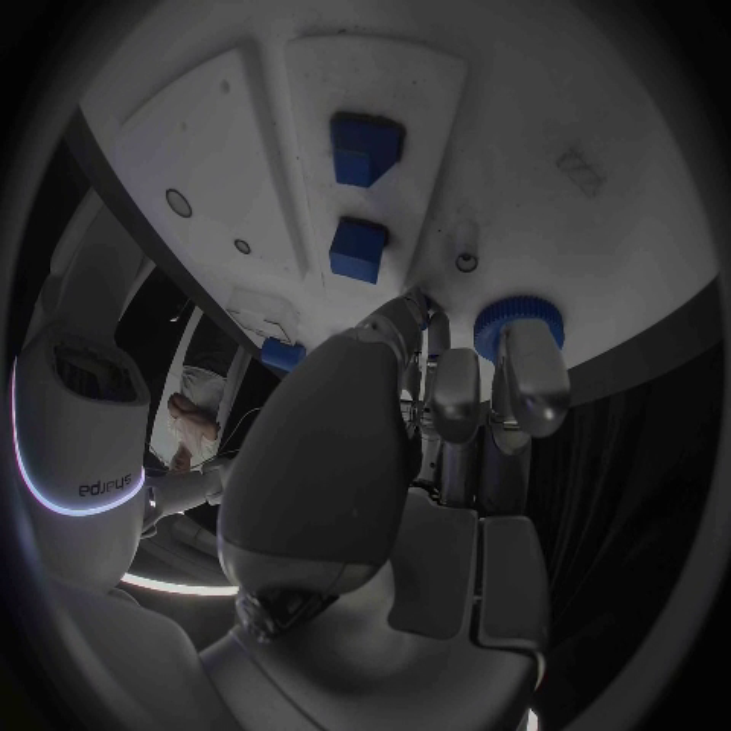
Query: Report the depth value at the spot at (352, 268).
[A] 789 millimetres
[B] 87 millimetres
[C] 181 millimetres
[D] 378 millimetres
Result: [B]
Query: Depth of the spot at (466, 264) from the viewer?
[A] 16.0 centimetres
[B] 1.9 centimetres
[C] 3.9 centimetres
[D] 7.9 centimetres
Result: [D]
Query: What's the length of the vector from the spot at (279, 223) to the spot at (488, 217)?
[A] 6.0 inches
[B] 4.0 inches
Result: [B]
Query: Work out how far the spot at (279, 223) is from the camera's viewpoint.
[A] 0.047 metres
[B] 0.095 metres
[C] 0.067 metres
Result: [B]
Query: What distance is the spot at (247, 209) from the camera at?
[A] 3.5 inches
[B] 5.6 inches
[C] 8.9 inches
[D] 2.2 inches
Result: [A]
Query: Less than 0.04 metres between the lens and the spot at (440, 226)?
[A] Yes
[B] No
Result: [B]
